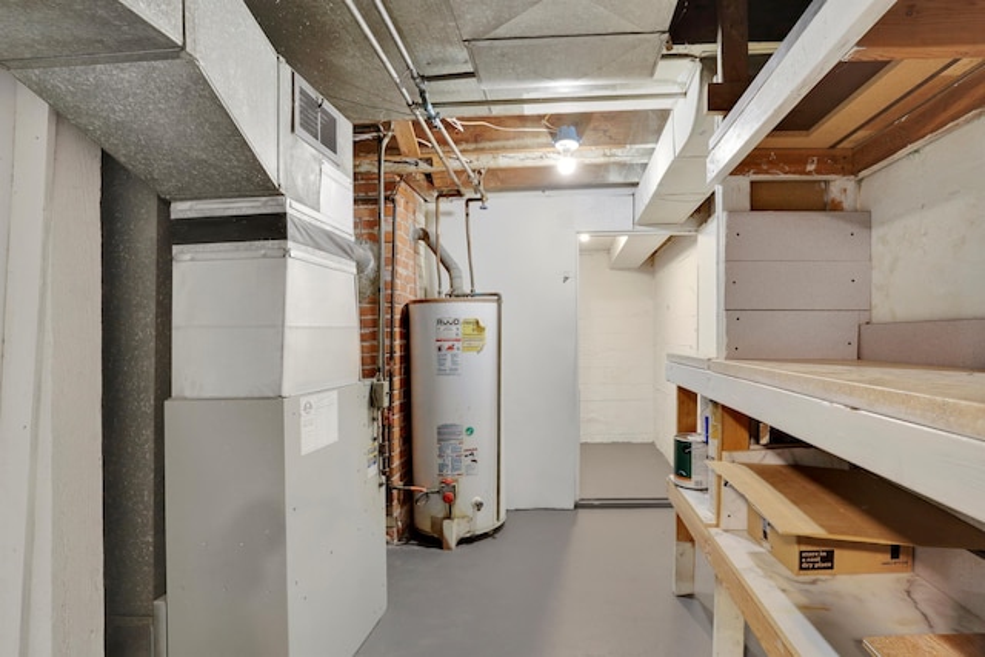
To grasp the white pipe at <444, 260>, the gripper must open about 0.07 meters.
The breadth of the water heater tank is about 0.44 meters.
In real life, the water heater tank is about 1.26 meters long.
